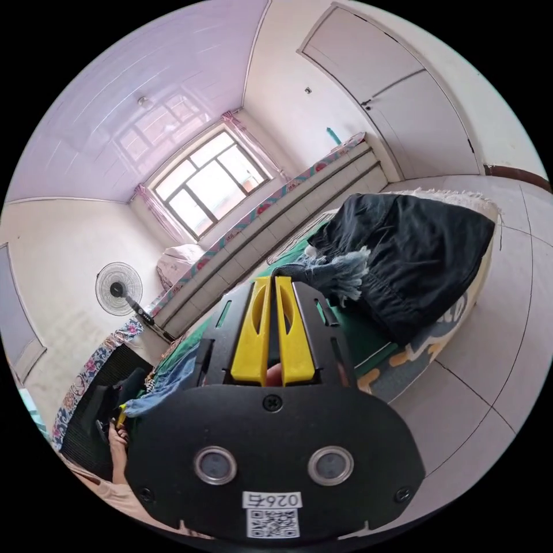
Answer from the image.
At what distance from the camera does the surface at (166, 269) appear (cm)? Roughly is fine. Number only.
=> 284
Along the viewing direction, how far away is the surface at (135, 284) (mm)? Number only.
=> 1371
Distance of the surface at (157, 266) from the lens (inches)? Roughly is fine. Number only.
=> 116
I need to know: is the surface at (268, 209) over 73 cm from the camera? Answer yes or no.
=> Yes.
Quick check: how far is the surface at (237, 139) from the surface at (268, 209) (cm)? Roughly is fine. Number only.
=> 339
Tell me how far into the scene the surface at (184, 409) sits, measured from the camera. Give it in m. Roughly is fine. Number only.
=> 0.04
